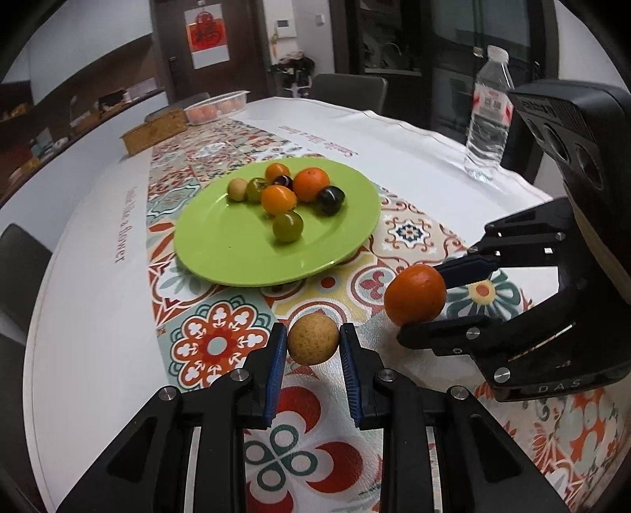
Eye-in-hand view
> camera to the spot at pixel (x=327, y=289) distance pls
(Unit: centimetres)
That's 18.9 cm.
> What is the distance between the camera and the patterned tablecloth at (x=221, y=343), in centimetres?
Its depth is about 16.4 cm.
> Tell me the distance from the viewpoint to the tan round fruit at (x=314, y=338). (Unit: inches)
Roughly 4.4 in.
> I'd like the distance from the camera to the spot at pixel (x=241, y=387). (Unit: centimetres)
The camera is 7.2 cm from the spot at pixel (x=241, y=387).
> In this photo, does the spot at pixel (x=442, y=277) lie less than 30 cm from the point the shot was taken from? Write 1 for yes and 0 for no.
1
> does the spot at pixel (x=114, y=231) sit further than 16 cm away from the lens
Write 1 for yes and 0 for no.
1
